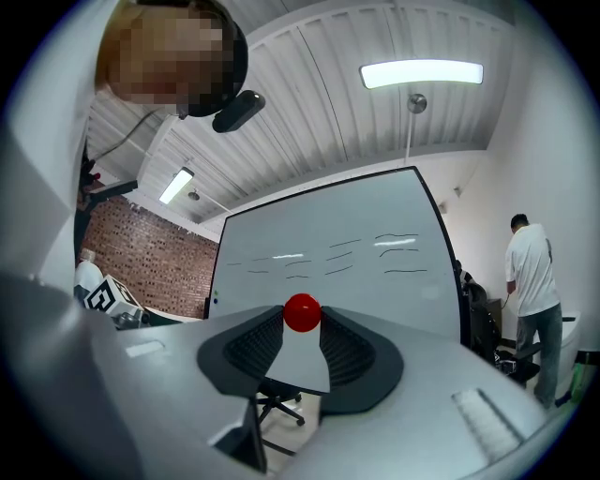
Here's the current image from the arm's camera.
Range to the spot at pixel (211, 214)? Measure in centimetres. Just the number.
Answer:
301.2
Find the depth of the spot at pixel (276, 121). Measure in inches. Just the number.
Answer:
53.9
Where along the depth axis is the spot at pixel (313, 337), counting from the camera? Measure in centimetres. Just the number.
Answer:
45.6
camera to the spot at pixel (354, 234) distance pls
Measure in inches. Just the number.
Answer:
21.2
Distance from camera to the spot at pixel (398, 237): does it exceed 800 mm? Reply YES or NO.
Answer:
NO
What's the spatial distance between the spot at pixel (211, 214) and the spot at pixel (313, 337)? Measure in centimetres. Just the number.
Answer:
349.8
